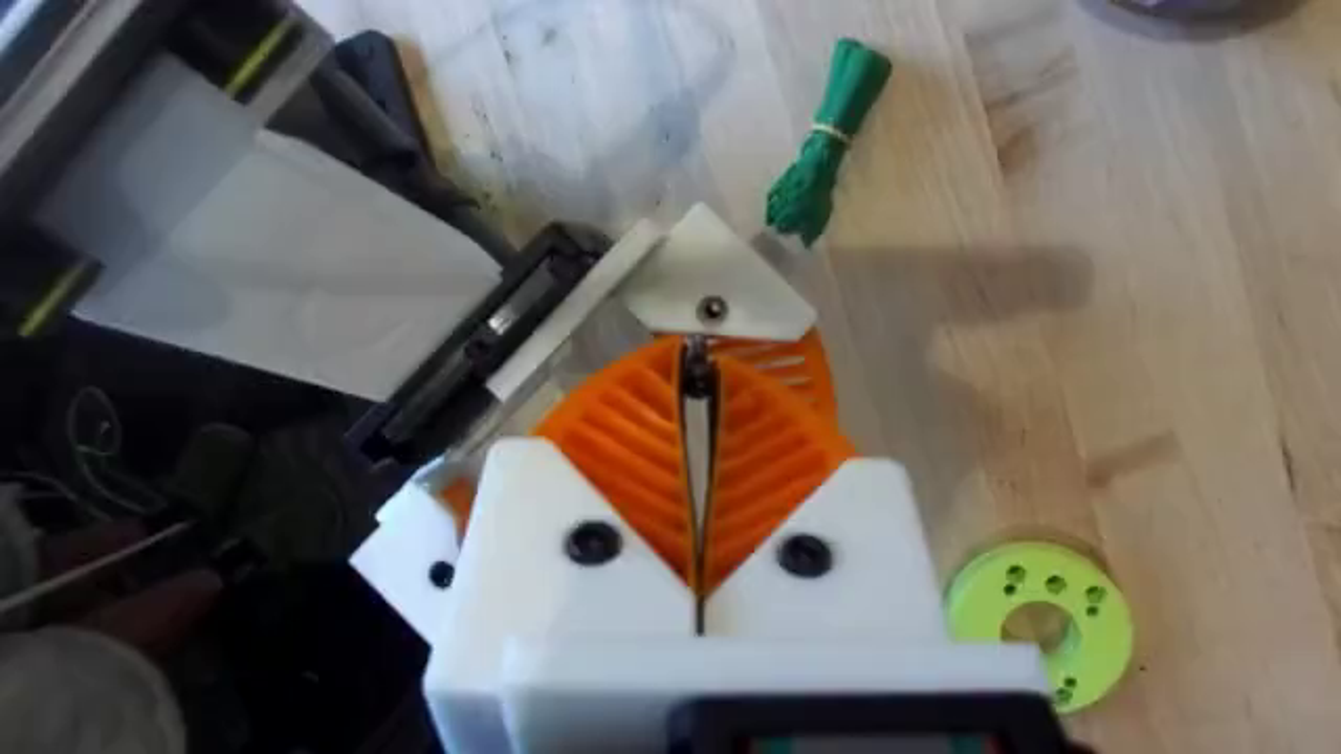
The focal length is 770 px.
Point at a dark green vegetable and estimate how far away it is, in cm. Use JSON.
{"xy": [824, 137], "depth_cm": 37.3}
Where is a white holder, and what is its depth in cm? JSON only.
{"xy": [702, 294], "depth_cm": 23.8}
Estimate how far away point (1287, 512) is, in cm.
37.6
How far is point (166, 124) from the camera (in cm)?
15.6
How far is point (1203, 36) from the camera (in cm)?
36.0
